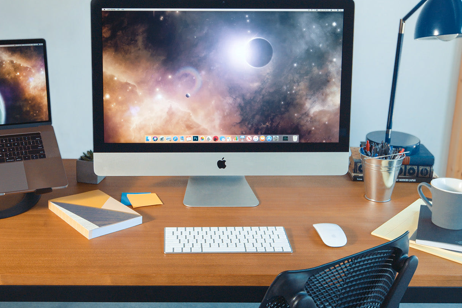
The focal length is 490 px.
camera depth of the navy blue desk lamp: 4.1 ft
the notebook with geometric cover z-depth: 3.7 ft
viewer distance to the imac desktop computer: 3.9 ft
